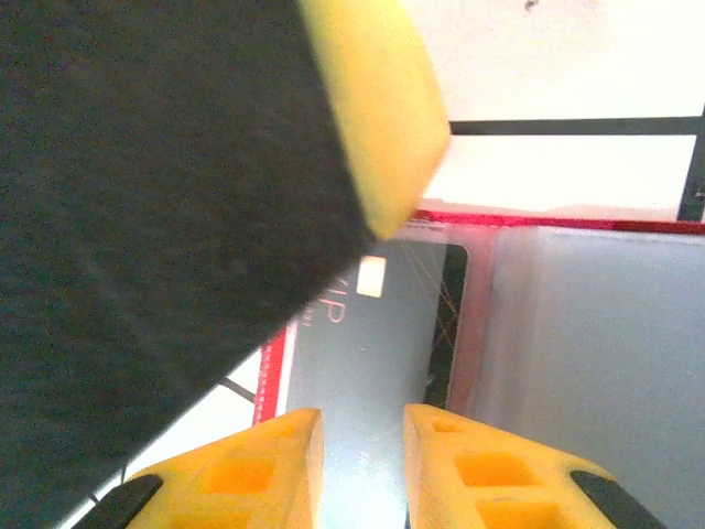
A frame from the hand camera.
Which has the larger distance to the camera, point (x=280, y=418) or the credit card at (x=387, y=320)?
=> The credit card at (x=387, y=320)
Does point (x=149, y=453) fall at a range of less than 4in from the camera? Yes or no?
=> No
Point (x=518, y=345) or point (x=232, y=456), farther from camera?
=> Point (x=518, y=345)
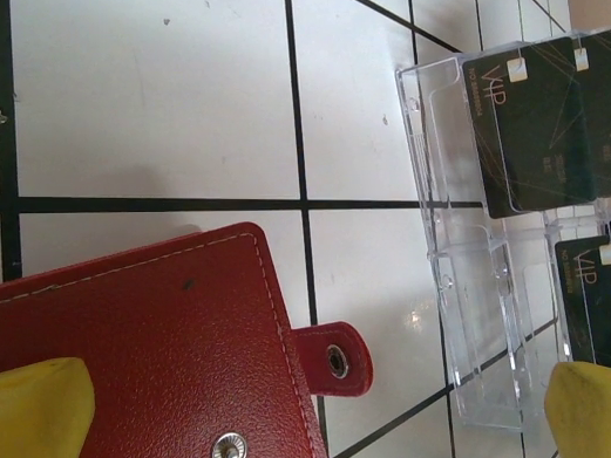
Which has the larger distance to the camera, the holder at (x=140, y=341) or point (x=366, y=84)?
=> Point (x=366, y=84)
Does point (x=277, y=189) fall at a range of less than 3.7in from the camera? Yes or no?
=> No
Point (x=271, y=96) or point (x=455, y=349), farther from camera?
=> Point (x=455, y=349)
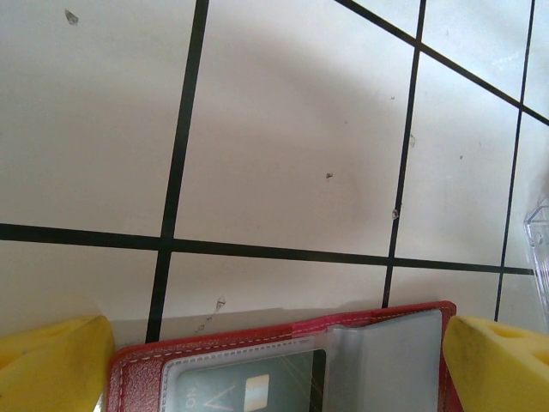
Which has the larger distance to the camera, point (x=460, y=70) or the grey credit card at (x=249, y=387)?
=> Point (x=460, y=70)
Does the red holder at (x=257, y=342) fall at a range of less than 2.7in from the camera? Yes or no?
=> No
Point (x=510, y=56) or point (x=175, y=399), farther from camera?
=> Point (x=510, y=56)
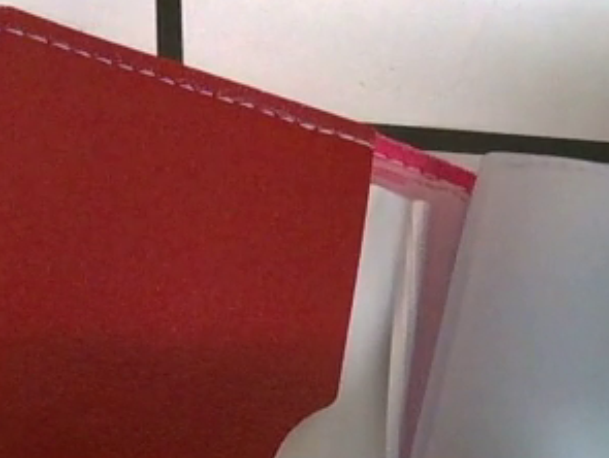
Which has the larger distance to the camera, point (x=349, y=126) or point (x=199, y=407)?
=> Point (x=349, y=126)
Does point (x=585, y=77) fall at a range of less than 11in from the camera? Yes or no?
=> Yes
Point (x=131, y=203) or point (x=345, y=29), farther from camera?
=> Point (x=345, y=29)
